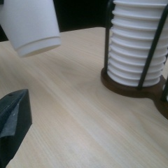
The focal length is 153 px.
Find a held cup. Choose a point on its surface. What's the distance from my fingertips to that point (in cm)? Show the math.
Where the fingertips would meet: at (98, 95), depth ≈ 11.2 cm
Held cup: at (27, 26), depth ≈ 17.8 cm
Forward = object depth − fingertip depth = 17.8 − 11.2 = 6.6 cm
Right of the fingertips ≈ -7.9 cm
Down from the fingertips ≈ -7.7 cm
Straight-line distance = √(forward² + right² + down²) = √(6.6² + (-7.9)² + (-7.7)²) = 12.9 cm
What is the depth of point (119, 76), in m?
0.226
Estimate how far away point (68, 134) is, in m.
0.169
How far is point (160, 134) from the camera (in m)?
0.168
